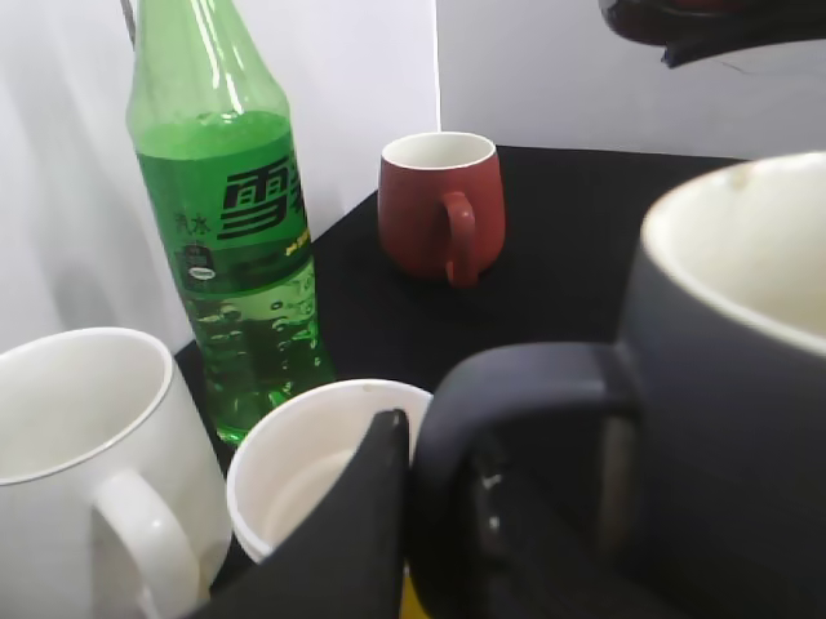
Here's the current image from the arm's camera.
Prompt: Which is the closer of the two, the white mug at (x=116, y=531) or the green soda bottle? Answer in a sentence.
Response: Comparing the white mug at (x=116, y=531) and the green soda bottle, the smaller distance from the camera belongs to the white mug.

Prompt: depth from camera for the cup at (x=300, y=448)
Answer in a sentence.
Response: The depth of the cup at (x=300, y=448) is 214 mm.

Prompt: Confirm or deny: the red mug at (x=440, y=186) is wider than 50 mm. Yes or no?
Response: yes

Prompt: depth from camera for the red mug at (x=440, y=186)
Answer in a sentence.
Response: From the viewpoint of this photo, the red mug at (x=440, y=186) is 408 mm away.

